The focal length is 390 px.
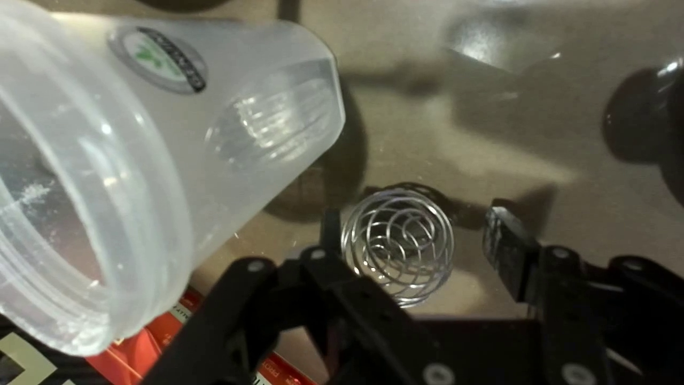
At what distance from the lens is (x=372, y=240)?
8.50 inches

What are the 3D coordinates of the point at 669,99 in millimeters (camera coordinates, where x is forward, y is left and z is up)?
(136, -113, 33)

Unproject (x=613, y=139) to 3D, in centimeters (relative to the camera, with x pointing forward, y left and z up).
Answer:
(14.8, -10.2, 2.0)

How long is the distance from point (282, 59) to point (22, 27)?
8.2cm

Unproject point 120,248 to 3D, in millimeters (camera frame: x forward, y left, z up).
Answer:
(82, 47, -12)

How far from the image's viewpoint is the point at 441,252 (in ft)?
0.66

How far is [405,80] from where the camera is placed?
0.17 m

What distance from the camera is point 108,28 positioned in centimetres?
9.7

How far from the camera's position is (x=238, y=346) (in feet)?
0.29

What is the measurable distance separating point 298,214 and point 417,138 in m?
0.09

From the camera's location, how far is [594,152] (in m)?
0.15

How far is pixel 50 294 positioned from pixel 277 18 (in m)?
0.14

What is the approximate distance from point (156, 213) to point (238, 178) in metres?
0.03

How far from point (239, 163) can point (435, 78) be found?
94mm

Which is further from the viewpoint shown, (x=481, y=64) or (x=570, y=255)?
(x=481, y=64)

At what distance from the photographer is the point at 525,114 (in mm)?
158

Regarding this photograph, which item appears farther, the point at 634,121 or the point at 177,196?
the point at 634,121

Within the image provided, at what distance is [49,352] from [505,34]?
11.48 inches

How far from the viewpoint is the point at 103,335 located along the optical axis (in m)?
0.10

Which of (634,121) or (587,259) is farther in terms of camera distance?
(587,259)

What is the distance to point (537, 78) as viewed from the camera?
151 millimetres

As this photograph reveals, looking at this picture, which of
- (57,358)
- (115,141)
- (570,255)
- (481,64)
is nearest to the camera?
(115,141)

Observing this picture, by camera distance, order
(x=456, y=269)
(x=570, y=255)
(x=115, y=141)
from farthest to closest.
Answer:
(x=456, y=269) → (x=570, y=255) → (x=115, y=141)
